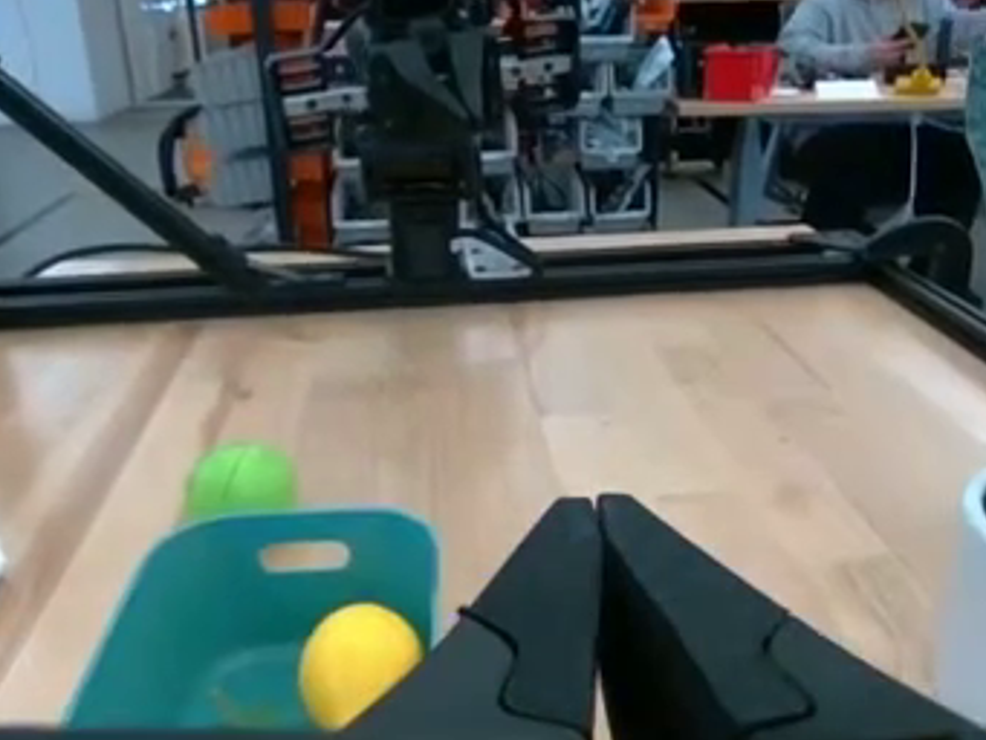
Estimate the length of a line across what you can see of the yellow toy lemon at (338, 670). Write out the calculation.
True size ≈ 4.3 cm
Edge pixels: (303, 701), (401, 615)
Size in the image = √((401 − 303)² + (701 − 615)²) = 130 px
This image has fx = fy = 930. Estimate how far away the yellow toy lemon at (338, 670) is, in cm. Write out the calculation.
Distance from the camera = focal length × true size ÷ size in the image = 930 × 4.3 ÷ 130 = 30.8 cm
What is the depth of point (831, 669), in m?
0.064
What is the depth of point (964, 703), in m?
0.335
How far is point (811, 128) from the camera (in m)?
2.974
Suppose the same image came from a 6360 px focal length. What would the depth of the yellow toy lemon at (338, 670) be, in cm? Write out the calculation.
Distance from the camera = focal length × true size ÷ size in the image = 6360 × 4.3 ÷ 130 = 210.4 cm
